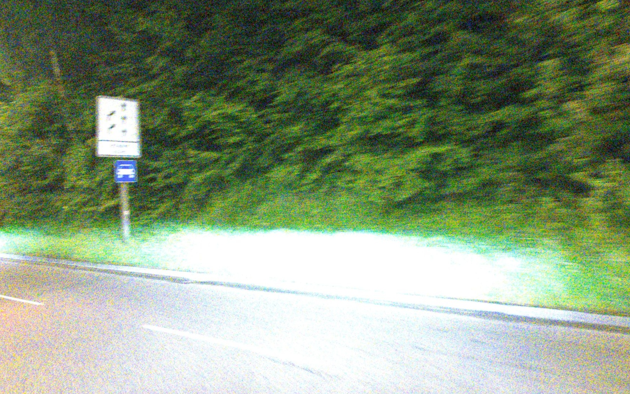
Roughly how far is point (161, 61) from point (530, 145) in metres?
11.9

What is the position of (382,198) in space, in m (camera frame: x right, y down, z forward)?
(1.59, 0.03, 14.30)

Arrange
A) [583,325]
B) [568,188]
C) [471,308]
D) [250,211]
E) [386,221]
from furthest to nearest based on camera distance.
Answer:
[250,211], [386,221], [568,188], [471,308], [583,325]

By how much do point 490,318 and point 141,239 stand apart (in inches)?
394

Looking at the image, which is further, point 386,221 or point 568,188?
point 386,221

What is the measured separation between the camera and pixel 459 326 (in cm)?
765

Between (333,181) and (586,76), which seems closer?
(586,76)

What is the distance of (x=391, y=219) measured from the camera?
1335 cm

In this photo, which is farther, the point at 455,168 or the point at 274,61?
the point at 274,61

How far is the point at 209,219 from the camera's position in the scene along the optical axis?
17158 mm

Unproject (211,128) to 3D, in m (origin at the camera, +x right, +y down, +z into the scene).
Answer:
(-2.98, -1.88, 17.34)

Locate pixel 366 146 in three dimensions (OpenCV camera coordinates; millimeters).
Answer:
(1191, -1113, 14070)

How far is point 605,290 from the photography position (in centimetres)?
789

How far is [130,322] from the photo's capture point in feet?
27.1

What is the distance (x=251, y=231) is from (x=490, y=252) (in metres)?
6.97

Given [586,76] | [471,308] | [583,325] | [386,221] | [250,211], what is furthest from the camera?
[250,211]

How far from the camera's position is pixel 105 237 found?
61.0 feet

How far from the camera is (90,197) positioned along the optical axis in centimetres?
1961

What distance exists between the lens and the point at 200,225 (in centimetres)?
1730

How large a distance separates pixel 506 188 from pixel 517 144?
88.8 inches

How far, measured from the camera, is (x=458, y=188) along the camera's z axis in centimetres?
1266

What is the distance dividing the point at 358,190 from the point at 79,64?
16.2 metres

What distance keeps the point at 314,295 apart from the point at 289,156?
5.97 m
